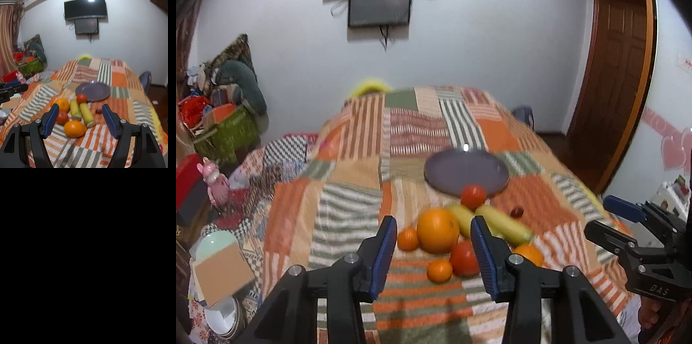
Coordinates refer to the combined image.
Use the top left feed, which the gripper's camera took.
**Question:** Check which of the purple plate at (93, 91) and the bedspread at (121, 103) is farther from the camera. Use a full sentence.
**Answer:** In this photo, of the purple plate at (93, 91) and the bedspread at (121, 103), the more distant one is the purple plate.

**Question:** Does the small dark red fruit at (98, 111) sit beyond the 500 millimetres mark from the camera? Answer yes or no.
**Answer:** No

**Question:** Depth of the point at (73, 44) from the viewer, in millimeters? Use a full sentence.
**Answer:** In camera coordinates, the point at (73, 44) has a depth of 1341 millimetres.

